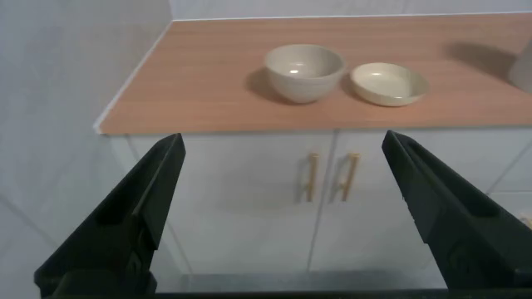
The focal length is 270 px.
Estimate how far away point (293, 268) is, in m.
1.006
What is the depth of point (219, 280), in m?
1.004
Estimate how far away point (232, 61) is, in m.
0.630
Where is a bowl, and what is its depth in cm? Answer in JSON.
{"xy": [305, 67], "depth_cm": 54.1}
